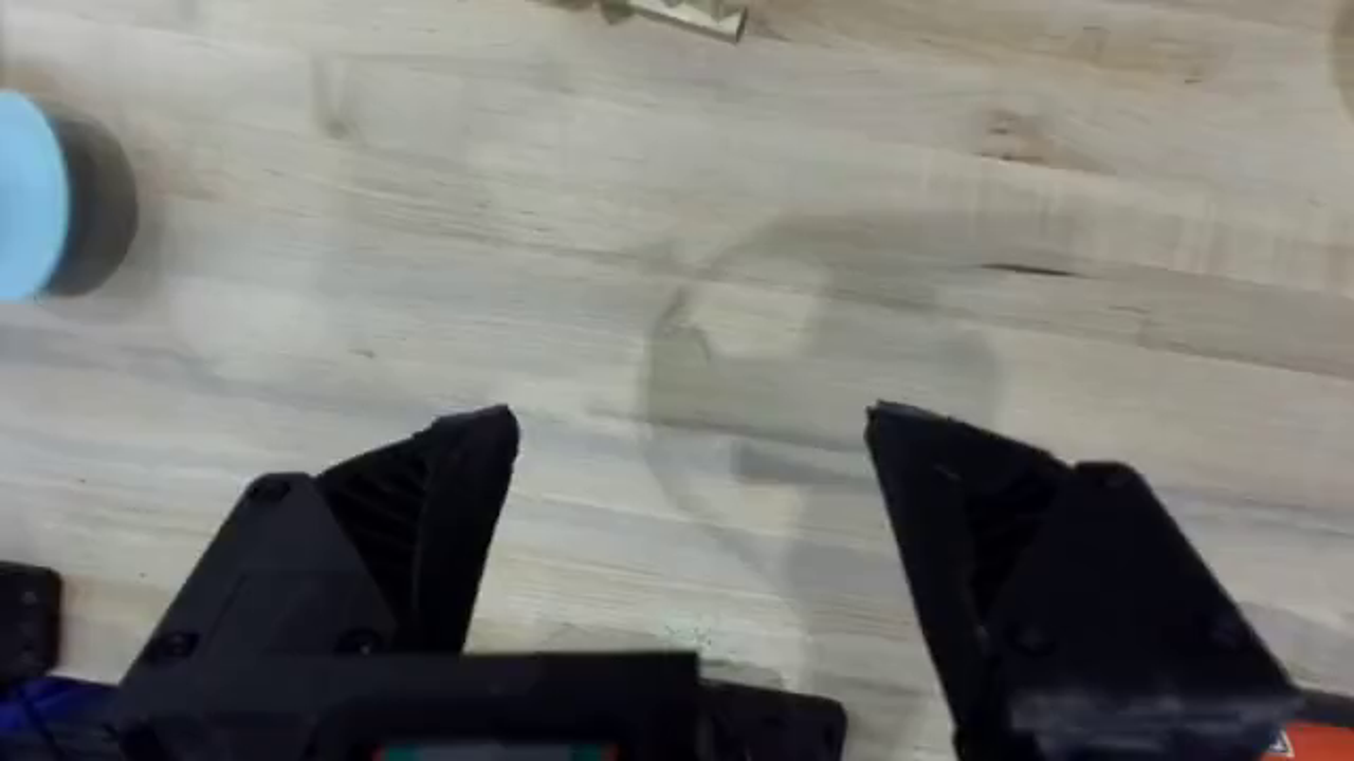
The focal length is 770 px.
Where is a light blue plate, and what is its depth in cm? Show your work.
Position in the image: (34, 178)
Edge pixels: (35, 106), (35, 294)
Span in pixels = 294 − 106 = 188 px
True span ≈ 10.8 cm
Distance = focal length × true span ÷ span in pixels = 770 × 10.8 ÷ 188 = 44.2 cm
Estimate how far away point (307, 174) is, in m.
0.45
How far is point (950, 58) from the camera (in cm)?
42.7
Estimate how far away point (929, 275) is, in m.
0.44
